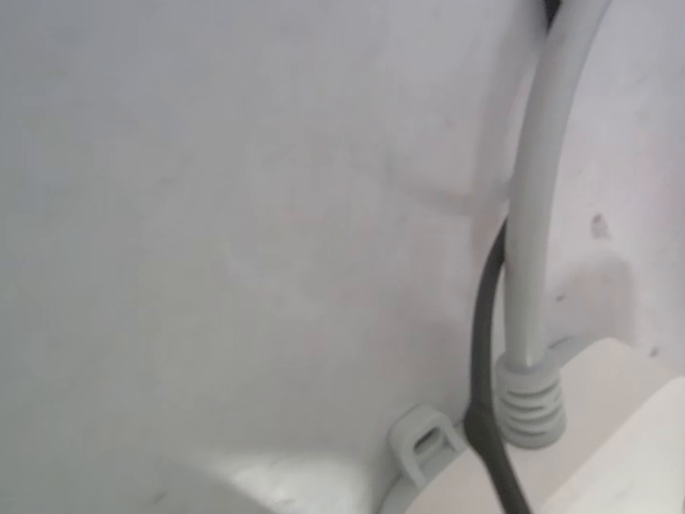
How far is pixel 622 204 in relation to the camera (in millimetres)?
108

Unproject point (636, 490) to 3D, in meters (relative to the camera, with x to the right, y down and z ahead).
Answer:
(0.062, 0.046, 0.092)

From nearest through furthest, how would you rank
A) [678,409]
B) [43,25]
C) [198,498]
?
[43,25] < [198,498] < [678,409]

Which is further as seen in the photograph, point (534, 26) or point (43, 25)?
point (534, 26)

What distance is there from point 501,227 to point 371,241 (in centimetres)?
2.8

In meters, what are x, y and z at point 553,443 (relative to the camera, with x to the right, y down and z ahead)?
(0.040, 0.033, 0.086)

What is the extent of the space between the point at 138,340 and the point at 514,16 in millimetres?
70

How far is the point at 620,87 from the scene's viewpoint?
9.8cm

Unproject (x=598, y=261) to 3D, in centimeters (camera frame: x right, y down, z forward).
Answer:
(6.0, 0.1, 11.0)

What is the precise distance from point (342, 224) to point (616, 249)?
76 millimetres

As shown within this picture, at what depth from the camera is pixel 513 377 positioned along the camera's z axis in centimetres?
8.3

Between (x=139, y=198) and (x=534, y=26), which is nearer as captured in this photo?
(x=139, y=198)

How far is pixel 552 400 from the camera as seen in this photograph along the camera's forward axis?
8.3cm

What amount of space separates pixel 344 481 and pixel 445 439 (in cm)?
2.1

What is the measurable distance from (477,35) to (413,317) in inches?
1.67

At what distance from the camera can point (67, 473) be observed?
0.063 meters

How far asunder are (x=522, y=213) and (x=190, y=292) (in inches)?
2.05

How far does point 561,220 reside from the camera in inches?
3.91

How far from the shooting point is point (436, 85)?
75mm

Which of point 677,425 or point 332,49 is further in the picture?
point 677,425

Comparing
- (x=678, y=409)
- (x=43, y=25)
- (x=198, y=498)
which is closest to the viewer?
(x=43, y=25)

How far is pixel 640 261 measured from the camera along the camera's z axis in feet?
0.389

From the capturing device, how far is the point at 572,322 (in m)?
0.111
